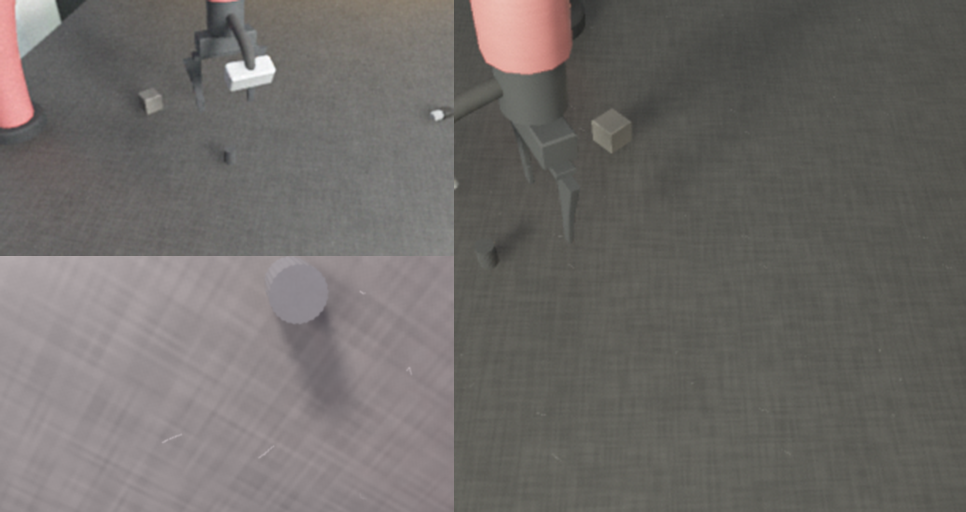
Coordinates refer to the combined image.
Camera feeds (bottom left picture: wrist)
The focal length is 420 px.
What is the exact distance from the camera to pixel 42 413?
15.8cm

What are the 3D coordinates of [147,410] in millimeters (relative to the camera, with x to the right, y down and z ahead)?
(-30, 10, 156)

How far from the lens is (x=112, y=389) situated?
15.3 centimetres

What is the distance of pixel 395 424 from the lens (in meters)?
0.155

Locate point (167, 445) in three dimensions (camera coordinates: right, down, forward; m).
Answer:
(-0.023, 0.024, 0.161)

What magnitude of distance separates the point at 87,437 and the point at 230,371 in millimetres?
61

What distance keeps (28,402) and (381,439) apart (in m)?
0.133

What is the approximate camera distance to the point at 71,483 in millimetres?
169

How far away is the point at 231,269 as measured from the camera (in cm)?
13.6

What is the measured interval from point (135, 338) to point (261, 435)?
0.058 meters

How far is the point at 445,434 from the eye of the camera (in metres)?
0.156

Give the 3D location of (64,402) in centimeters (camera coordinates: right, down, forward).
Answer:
(-6.0, 0.7, 15.6)

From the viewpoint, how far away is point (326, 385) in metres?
0.150

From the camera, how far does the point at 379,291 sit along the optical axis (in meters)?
0.137

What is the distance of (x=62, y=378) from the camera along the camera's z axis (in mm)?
152
